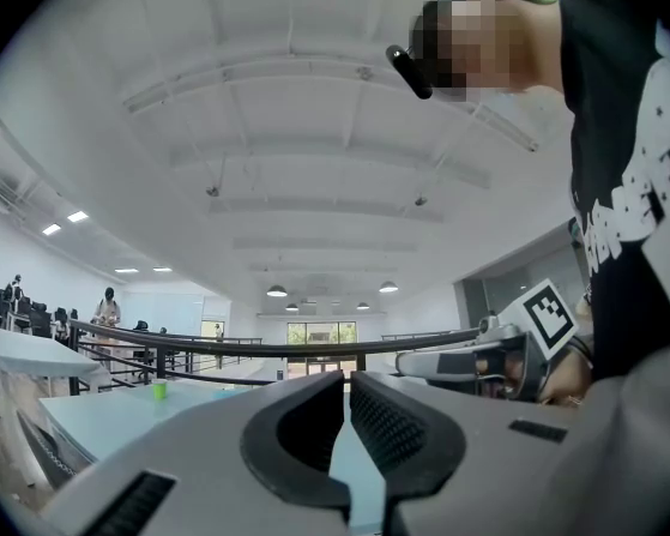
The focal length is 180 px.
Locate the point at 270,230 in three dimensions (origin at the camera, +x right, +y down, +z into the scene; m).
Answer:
(-1.786, -1.040, 4.874)

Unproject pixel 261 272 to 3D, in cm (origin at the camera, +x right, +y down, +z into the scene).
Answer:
(-276.4, 15.7, 662.7)

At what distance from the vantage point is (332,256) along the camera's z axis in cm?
608.4

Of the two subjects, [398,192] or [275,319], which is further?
[275,319]

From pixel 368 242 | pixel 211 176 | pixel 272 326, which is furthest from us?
pixel 272 326

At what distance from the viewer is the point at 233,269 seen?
535.2 centimetres

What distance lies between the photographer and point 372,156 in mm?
2678

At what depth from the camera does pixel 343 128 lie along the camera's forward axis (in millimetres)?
2346

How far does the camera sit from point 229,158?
8.140 ft

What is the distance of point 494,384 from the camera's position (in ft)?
0.403

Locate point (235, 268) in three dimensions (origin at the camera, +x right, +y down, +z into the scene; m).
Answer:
(-3.221, -0.037, 5.513)

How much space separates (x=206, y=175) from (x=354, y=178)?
9.151ft

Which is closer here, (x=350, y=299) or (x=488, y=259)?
(x=488, y=259)

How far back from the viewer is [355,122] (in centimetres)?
225.7

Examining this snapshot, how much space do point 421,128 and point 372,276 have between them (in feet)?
18.288

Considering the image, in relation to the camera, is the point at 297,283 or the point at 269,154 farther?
the point at 297,283

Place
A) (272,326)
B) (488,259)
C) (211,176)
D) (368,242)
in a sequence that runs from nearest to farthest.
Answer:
1. (211,176)
2. (488,259)
3. (368,242)
4. (272,326)

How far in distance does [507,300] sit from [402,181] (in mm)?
4690

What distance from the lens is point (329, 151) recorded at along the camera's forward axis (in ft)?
8.568

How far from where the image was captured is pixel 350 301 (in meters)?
7.386

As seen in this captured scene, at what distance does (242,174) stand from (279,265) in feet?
12.403

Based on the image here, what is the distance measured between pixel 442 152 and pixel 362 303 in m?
5.754

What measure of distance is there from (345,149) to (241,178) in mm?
2035
